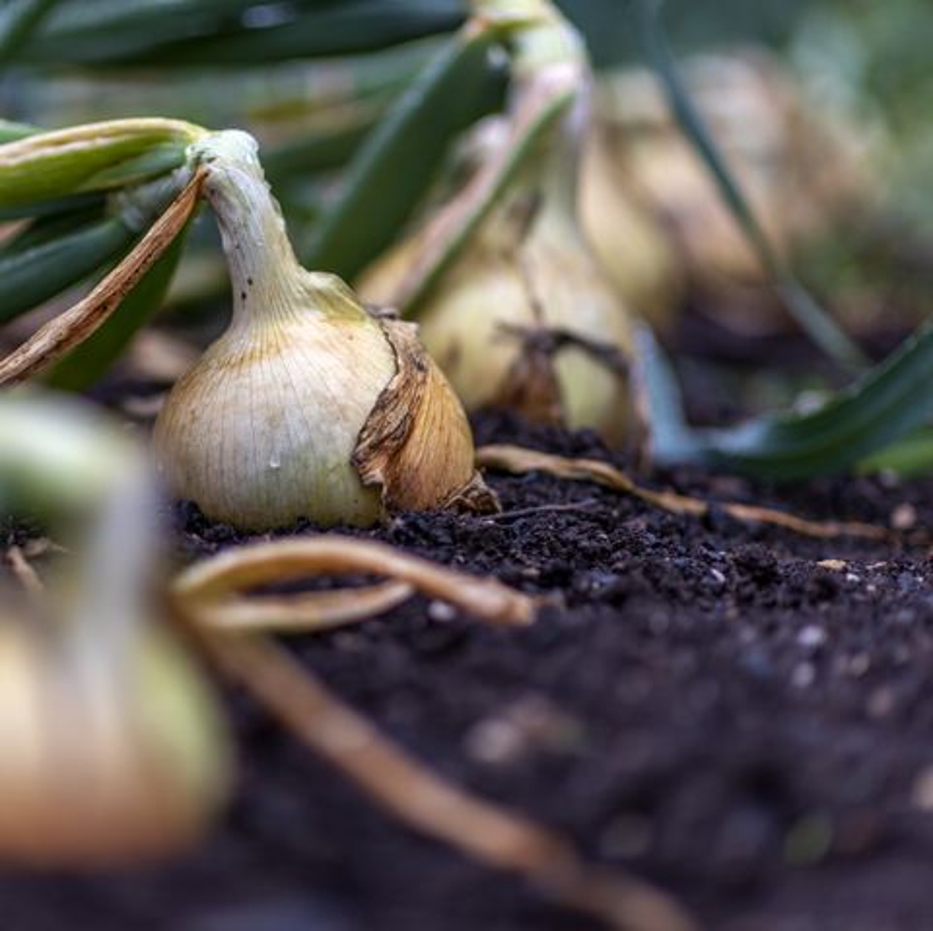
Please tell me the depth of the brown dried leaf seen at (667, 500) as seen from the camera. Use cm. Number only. 66.6
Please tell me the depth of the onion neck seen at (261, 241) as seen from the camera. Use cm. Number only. 59.7
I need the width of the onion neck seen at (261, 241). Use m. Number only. 0.015
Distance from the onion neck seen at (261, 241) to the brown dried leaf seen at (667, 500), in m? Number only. 0.136
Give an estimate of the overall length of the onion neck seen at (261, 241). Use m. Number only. 0.048
